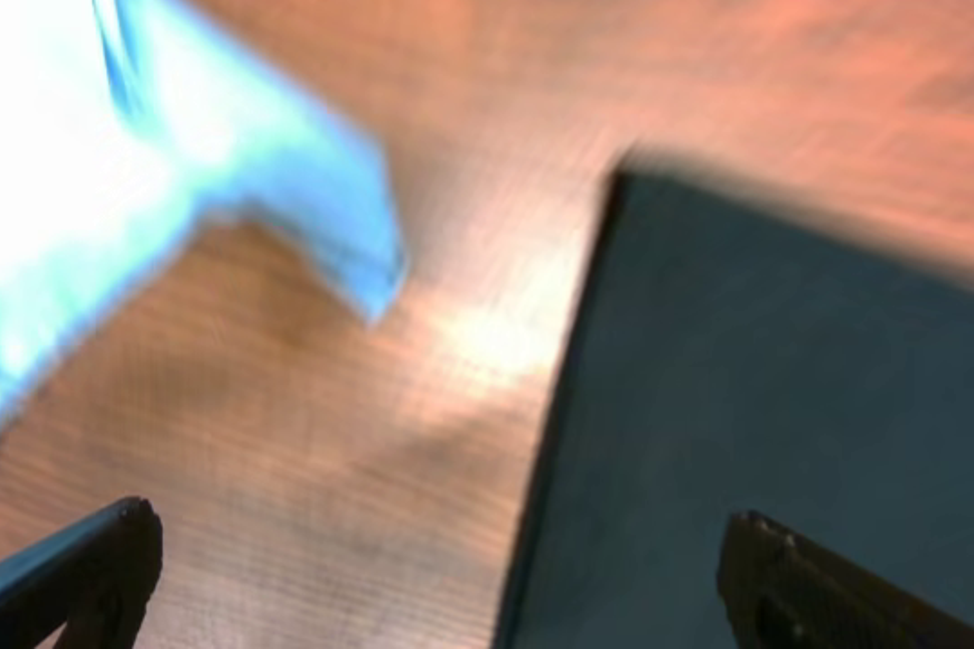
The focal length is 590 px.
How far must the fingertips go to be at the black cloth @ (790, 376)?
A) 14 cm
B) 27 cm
A) 14 cm
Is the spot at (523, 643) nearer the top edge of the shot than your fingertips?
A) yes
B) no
B) no
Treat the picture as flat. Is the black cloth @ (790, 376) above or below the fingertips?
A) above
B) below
A) above
